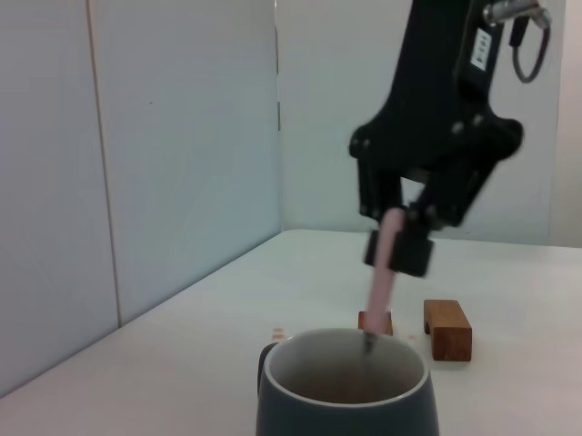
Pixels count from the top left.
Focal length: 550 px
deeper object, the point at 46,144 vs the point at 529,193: The point at 529,193.
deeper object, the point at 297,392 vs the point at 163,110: The point at 163,110.
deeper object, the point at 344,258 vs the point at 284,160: The point at 284,160.
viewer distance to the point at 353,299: 595 mm.
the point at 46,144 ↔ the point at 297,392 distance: 300 mm.
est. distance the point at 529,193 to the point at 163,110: 520 mm.
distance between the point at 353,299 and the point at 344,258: 152 mm.
